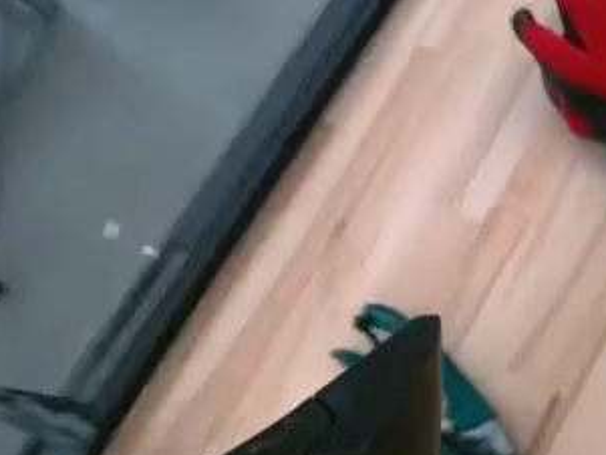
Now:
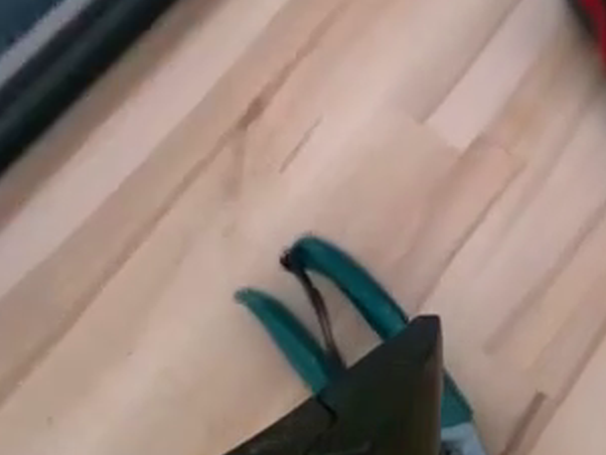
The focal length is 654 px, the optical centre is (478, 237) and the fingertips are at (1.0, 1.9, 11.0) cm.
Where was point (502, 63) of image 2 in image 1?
[505, 151]
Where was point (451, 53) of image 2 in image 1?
[468, 153]
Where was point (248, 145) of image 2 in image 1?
[340, 249]
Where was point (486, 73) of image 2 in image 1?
[494, 161]
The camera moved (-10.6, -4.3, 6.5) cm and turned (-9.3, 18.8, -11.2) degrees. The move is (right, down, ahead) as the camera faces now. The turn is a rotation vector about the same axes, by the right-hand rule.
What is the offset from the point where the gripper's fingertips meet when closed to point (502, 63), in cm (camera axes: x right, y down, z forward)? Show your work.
In image 1: (505, 151)
Lens distortion: small
Without the rotation = (505, 151) rotated by (9.3, -18.8, 11.2) degrees = (312, 19)
Disparity in x = 312 - 502 = -190 px
Pixels from centre = 312 - 478 = -166 px
Depth = (focal length · move right - pixels from centre · move ahead) / disparity = (654 · (-10.6) - (-166) · 6.5) / (-190) = (-6932.4 - (-1079)) / (-190) = -5853.4 / (-190) = 30.8 cm
Right of the camera = (x - centre x) · depth / focal length = (502 - 478) · 30.8 / 654 = 1.1 cm
Down from the camera = (y - centre y) · depth / focal length = (63 - 237) · 30.8 / 654 = -8.2 cm
Offset = (right, down, depth) - fingertips = (1.1, -8.2, 30.8) - (1.0, 1.9, 11.0) = (0.1, -10.1, 19.8) cm
Would the fingertips close on that exact spot? no
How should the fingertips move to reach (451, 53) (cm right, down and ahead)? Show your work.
In image 1: (468, 153)
Lens distortion: small
Without the rotation = (468, 153) rotated by (9.3, -18.8, 11.2) degrees = (270, 10)
Disparity in x = 270 - 451 = -181 px
Pixels from centre = 270 - 478 = -208 px
Depth = (focal length · move right - pixels from centre · move ahead) / disparity = (654 · (-10.6) - (-208) · 6.5) / (-181) = (-6932.4 - (-1352)) / (-181) = -5580.4 / (-181) = 30.8 cm
Right of the camera = (x - centre x) · depth / focal length = (451 - 478) · 30.8 / 654 = -1.3 cm
Down from the camera = (y - centre y) · depth / focal length = (53 - 237) · 30.8 / 654 = -8.7 cm
Offset = (right, down, depth) - fingertips = (-1.3, -8.7, 30.8) - (1.0, 1.9, 11.0) = (-2.3, -10.6, 19.8) cm
Would the fingertips close on that exact spot? no
